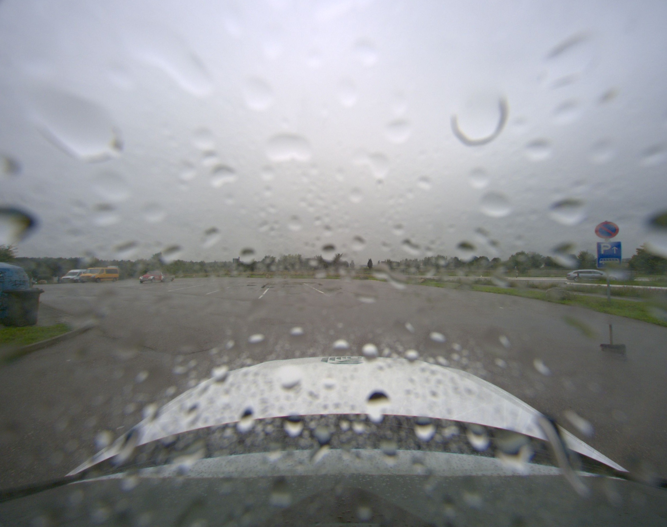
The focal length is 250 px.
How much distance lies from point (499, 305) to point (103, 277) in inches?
2008

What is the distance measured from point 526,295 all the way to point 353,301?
7.64 metres

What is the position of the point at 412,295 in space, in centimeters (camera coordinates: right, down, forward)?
(385, 170, 1296)

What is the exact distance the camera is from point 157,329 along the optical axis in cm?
644

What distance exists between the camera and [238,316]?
26.0 feet

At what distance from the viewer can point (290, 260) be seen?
254 ft

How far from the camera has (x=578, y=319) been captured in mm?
6583

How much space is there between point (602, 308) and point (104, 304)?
19.3 metres

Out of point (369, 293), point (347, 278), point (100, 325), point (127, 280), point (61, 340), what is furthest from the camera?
point (127, 280)

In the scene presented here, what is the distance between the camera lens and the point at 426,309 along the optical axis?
8.55m

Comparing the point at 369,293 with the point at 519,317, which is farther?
the point at 369,293

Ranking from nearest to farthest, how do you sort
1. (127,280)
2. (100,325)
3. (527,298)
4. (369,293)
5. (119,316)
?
(100,325) → (119,316) → (527,298) → (369,293) → (127,280)

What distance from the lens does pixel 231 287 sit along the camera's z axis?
22254mm

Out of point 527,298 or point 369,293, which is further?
point 369,293

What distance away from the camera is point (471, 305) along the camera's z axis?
9182mm

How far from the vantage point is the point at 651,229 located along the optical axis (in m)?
7.86

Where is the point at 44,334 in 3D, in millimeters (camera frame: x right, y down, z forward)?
(-6506, 1575, 5526)

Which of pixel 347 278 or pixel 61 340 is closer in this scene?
pixel 61 340

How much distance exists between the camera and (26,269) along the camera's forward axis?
7358 millimetres

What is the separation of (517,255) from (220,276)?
61.0 metres

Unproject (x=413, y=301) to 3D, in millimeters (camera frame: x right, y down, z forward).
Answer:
(3187, 1637, 10577)

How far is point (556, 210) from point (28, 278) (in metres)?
17.4

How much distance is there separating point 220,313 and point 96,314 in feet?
14.8
